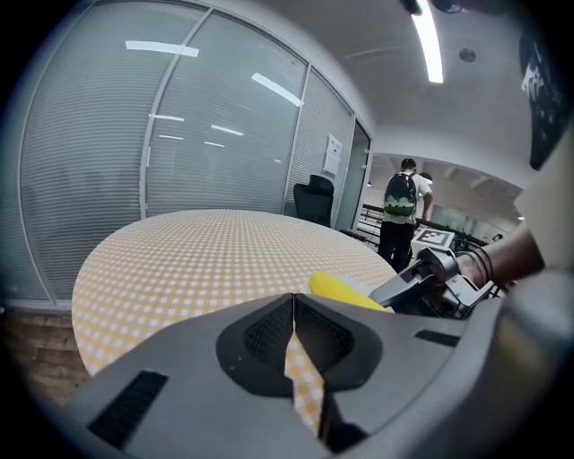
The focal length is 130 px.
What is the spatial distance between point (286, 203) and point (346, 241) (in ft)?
2.656

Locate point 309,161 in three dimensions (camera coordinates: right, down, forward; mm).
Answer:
(220, -711, 1317)

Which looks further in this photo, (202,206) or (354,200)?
(354,200)

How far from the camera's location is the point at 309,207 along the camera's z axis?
1.223 m

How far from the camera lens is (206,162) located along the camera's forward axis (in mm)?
740

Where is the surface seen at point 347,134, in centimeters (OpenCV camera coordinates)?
(82.1, -133.1, 158.2)

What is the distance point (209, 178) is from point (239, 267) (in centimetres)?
77.8

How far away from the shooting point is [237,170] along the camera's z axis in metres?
0.892

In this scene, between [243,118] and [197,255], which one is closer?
[197,255]

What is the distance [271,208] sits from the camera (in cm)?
119.9

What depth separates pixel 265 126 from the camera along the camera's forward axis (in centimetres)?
90.0

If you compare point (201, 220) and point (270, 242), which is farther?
point (201, 220)

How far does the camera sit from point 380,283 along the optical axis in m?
0.293

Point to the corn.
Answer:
(345, 291)

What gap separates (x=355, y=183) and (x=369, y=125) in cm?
113.3

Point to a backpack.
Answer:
(399,211)

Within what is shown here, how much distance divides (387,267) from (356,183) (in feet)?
7.889

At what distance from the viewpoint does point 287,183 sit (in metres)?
1.211

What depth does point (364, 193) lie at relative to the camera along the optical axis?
250.5cm
